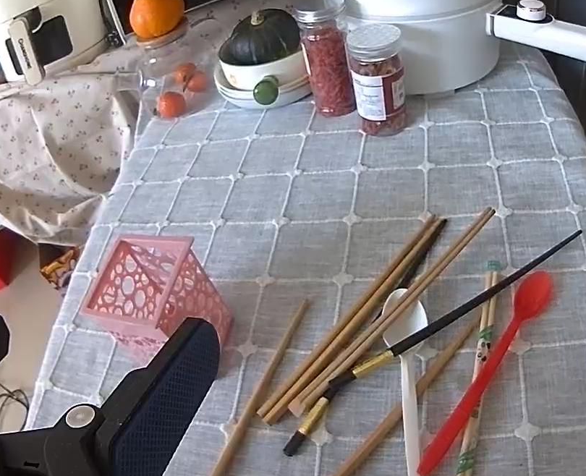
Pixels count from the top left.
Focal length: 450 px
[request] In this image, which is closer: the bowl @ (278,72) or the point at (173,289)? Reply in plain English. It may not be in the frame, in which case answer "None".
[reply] The point at (173,289) is in front.
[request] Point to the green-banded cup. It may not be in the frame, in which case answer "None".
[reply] None
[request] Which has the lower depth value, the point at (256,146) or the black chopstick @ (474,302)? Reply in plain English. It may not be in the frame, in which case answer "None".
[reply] The black chopstick @ (474,302) is nearer.
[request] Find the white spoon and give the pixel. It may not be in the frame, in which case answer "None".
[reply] (409,379)
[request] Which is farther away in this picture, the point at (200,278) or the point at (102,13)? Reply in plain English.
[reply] The point at (102,13) is the more distant one.
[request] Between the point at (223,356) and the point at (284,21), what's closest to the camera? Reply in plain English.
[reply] The point at (223,356), it seems.
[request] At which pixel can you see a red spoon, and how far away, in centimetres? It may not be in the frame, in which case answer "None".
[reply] (490,372), 27.9cm
